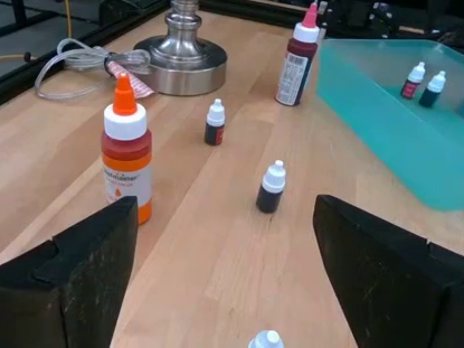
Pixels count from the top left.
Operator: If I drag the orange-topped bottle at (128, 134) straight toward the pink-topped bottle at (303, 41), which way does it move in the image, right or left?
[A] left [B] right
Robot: [B]
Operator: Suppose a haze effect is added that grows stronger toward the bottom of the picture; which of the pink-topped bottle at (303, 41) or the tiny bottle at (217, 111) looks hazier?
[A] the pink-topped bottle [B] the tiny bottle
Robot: [B]
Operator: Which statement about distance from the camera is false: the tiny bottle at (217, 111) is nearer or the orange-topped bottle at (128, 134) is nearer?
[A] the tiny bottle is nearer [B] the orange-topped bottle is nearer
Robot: [A]
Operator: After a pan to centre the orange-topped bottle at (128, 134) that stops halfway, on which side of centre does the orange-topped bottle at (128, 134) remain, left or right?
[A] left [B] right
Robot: [A]
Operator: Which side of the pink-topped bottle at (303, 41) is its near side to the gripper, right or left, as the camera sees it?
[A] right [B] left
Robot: [B]
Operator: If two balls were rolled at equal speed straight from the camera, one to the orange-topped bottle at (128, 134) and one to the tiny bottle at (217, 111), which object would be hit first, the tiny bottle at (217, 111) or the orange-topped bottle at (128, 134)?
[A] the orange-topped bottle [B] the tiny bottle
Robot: [A]
